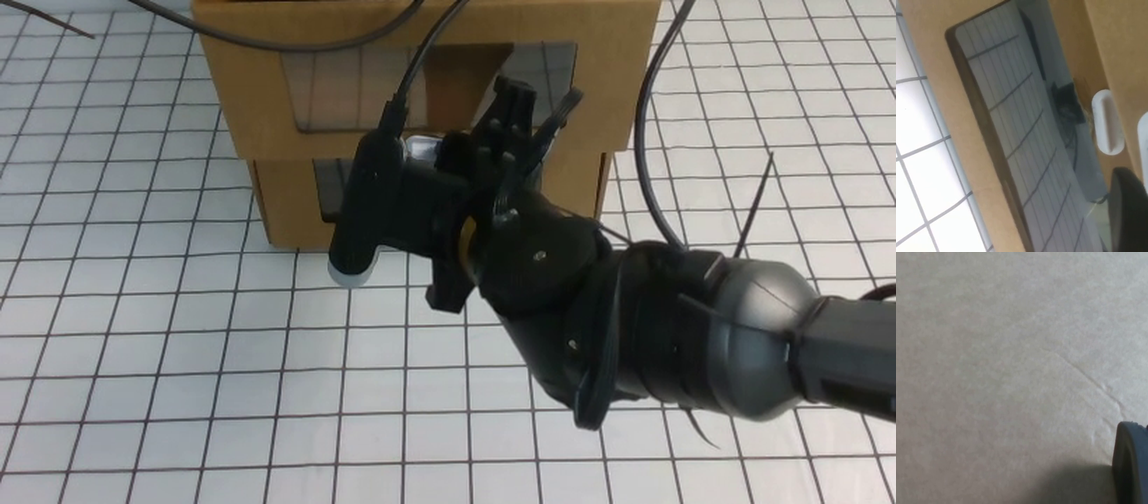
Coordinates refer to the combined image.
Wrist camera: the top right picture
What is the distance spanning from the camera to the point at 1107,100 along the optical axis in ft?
0.602

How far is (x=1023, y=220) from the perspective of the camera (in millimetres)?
239

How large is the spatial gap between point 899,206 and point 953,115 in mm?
75

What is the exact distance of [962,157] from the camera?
0.249m

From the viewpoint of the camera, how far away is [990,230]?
25.1 cm

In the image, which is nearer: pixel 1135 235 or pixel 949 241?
pixel 1135 235

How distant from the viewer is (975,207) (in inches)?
10.08

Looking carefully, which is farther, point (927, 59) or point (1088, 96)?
point (927, 59)

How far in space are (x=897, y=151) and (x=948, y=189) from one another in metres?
0.048

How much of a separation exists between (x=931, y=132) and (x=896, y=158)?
0.113 feet

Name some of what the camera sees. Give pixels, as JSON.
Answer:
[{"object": "clear window", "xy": [1026, 157]}]

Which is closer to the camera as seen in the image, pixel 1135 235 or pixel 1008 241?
pixel 1135 235

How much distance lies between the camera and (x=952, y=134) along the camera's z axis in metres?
0.248

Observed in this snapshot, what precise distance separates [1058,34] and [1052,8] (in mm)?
15

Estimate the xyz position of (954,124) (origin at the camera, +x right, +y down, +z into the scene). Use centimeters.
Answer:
(-5.2, -0.1, 24.6)

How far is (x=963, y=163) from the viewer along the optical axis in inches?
9.83

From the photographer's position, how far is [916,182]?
8.68 inches

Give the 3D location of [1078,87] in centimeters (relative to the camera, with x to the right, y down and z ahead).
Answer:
(3.6, -2.4, 19.7)
